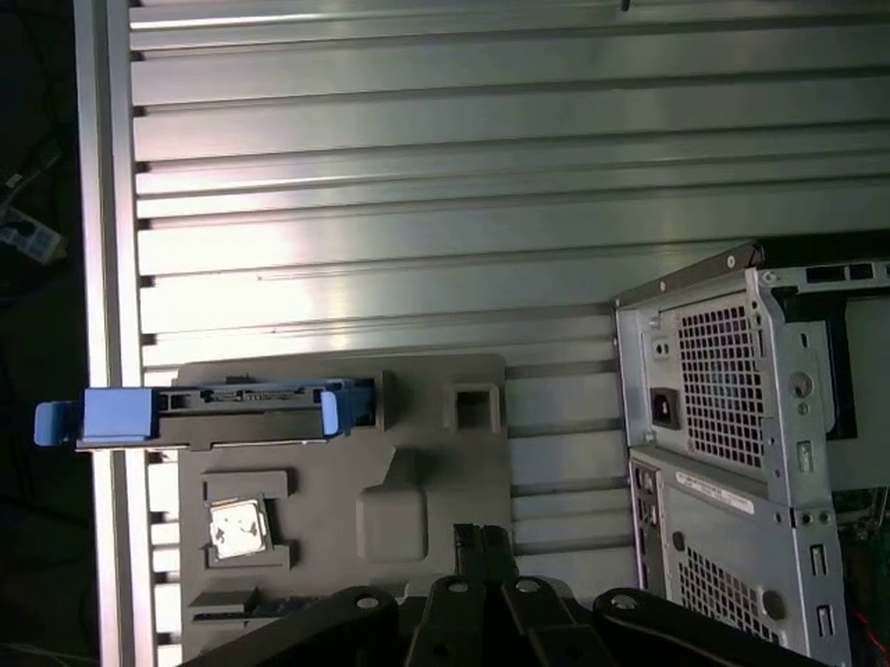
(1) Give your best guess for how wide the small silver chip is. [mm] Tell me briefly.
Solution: 36 mm
